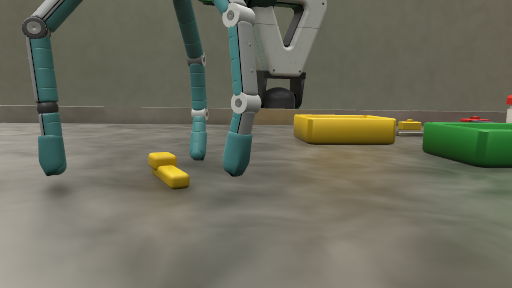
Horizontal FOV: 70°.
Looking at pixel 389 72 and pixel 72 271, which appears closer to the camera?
pixel 72 271

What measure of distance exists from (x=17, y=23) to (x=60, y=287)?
8.602 metres

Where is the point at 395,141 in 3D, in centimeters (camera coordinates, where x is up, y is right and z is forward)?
(0.4, 20.1, 53.1)

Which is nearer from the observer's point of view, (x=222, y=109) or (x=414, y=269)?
(x=414, y=269)

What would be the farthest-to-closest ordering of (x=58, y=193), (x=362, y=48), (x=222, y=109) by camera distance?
1. (x=362, y=48)
2. (x=222, y=109)
3. (x=58, y=193)

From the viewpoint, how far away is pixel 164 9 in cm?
728.8

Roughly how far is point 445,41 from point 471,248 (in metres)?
9.036

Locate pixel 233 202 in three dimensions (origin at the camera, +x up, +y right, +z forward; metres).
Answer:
(-0.033, -0.013, 0.210)

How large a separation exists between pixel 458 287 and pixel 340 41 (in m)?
8.086

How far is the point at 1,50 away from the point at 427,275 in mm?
8740

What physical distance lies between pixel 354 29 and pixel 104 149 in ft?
26.261

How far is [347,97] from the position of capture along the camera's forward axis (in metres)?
7.878

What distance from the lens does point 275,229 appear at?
16.8cm

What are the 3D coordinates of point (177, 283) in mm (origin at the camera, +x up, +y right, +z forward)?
(-45, -25, 118)

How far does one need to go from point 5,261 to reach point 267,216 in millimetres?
110

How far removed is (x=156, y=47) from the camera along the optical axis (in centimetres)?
736.3

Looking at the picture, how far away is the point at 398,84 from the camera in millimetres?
7954

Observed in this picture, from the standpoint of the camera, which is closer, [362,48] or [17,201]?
[17,201]

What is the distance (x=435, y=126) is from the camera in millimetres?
389

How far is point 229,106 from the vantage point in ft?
25.111

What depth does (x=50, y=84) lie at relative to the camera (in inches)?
9.47

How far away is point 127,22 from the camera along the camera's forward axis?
285.43 inches

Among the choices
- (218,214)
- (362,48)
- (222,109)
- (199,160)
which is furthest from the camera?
(362,48)
